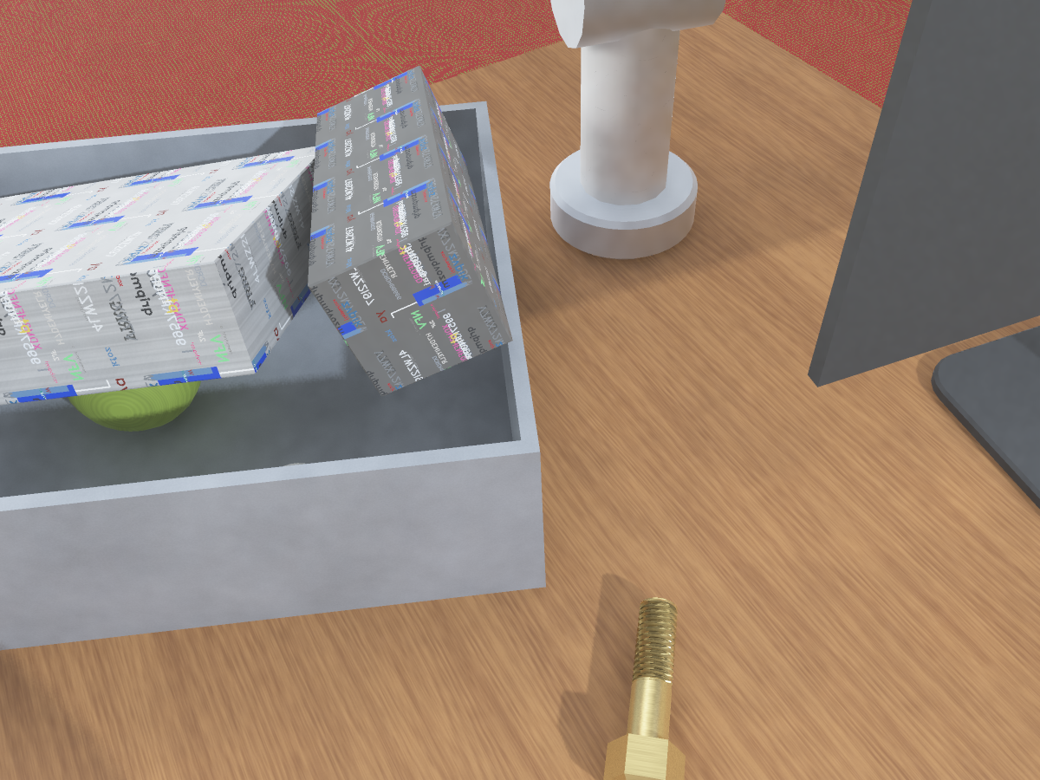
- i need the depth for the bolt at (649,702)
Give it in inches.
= 16.9
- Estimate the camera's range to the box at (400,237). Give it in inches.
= 15.7
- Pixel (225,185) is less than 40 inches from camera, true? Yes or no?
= Yes
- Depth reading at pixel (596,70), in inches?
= 23.7
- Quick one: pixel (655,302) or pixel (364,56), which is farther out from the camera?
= pixel (364,56)
